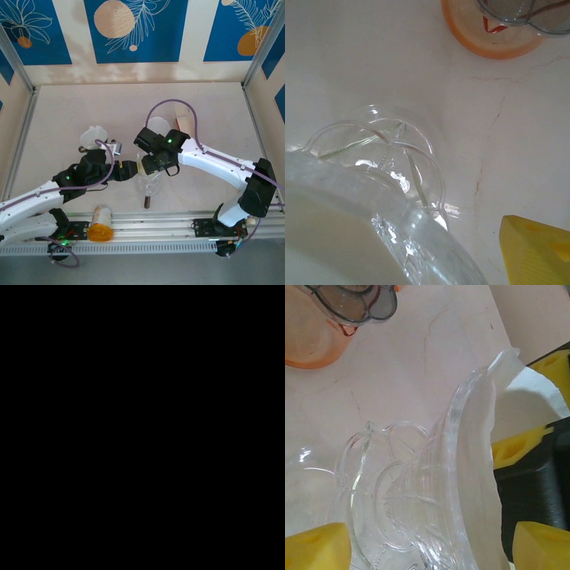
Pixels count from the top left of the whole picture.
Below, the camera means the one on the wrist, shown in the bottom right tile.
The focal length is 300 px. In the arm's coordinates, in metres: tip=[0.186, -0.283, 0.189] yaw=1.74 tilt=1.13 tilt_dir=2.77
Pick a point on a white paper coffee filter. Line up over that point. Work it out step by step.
White paper coffee filter: at (536, 398)
Going straight down, the gripper lands at: (431, 537)
Offset right in the picture ≈ 0.044 m
Offset up in the picture ≈ 0.058 m
Picture right, in the arm's axes = (cos(yaw), sin(yaw)) = (cos(1.74), sin(1.74)) = (-0.168, 0.986)
Picture up, in the arm's axes = (-sin(yaw), cos(yaw)) = (-0.986, -0.168)
Move = offset right · picture right + offset up · picture up = 0.044 · (-0.168, 0.986) + 0.058 · (-0.986, -0.168) = (-0.065, 0.034) m
Goal = tip + move = (0.186, -0.283) + (-0.065, 0.034) = (0.121, -0.249) m
Distance to move = √((-0.065)² + 0.034²) = 0.073 m
Lined up to begin with (within 0.02 m)? 0.073 ≥ 0.02, so no
